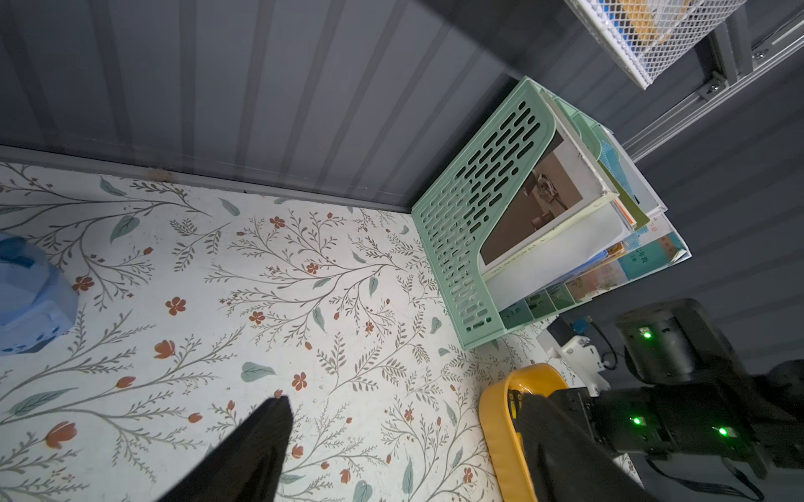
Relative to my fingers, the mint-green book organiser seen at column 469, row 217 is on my right.
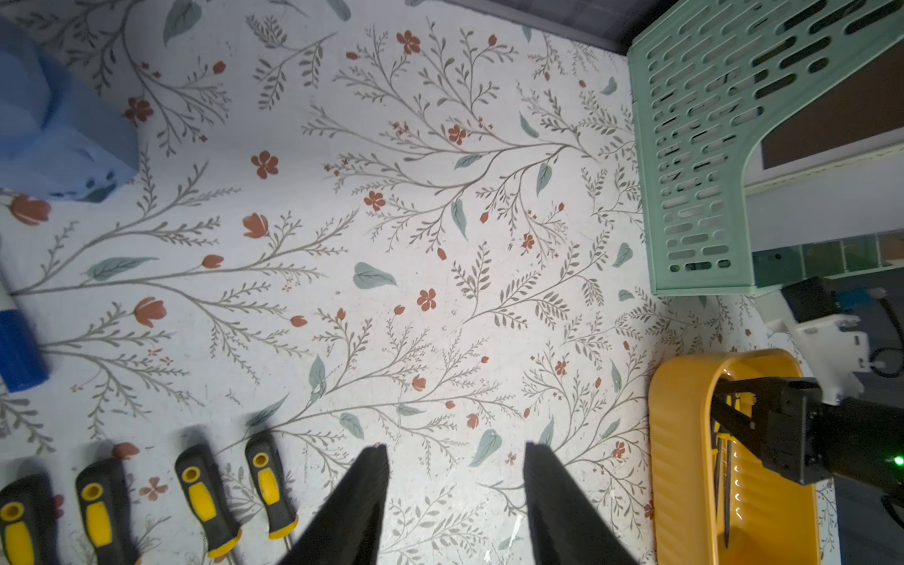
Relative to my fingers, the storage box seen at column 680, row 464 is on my right.
